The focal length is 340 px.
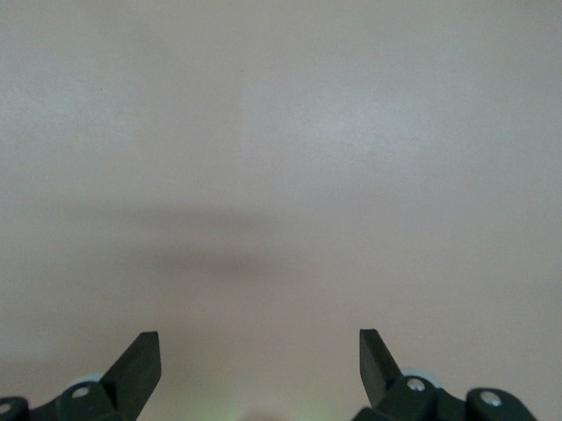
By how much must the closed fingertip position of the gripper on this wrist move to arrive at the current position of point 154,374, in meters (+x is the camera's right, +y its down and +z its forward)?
(-0.044, 0.010, -0.020)

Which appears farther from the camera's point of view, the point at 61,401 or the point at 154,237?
the point at 154,237

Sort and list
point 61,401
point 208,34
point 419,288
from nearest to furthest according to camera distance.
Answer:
point 61,401 < point 208,34 < point 419,288

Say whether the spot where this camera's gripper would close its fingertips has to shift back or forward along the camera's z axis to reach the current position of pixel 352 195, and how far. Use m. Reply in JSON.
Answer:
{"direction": "forward", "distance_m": 0.430}

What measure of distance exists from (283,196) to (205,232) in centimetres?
15.6

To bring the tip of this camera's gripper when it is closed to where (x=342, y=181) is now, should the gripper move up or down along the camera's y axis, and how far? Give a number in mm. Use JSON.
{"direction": "up", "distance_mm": 112}

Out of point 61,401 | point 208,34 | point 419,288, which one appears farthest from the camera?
point 419,288

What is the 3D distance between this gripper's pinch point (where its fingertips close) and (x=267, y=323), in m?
0.50

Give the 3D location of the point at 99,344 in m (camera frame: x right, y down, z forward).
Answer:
(-0.360, 0.260, 0.660)

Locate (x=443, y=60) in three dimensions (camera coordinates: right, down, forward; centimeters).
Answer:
(26.4, -24.9, 55.4)

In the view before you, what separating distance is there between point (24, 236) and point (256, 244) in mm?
440

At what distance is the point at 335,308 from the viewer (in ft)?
2.06

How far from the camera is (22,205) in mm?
624

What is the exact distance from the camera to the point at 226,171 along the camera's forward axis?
1.960 ft

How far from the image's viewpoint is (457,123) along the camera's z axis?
1.863 ft

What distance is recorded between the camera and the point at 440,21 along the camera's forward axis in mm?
545

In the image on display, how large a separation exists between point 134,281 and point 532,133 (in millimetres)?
749

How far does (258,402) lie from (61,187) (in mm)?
553

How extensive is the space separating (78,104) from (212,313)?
1.462 ft

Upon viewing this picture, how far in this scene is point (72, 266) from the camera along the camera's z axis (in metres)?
0.64

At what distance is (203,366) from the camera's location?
65.8cm

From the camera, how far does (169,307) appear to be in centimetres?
64.2

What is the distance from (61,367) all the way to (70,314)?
0.12 m

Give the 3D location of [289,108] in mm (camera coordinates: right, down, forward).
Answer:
(10, -176, 576)

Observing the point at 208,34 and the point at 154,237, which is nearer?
the point at 208,34

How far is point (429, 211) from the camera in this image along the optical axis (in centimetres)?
59.2

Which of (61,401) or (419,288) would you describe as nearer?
(61,401)
